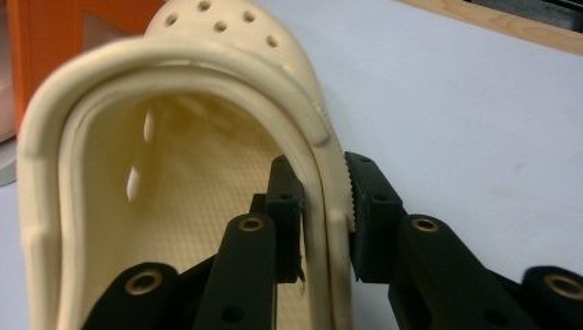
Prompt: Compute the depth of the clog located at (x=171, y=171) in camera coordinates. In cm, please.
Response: 16.4

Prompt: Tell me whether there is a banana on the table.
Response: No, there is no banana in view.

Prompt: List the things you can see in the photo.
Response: A cream clog with holes, a black gripper, a pale tabletop and part of an orange object are in view.

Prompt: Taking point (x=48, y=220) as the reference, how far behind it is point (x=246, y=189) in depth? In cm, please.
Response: 8.3

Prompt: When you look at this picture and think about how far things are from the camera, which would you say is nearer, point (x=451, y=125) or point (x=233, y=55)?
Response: point (x=233, y=55)

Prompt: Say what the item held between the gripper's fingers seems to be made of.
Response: It seems to be made of molded foam or soft rubber.

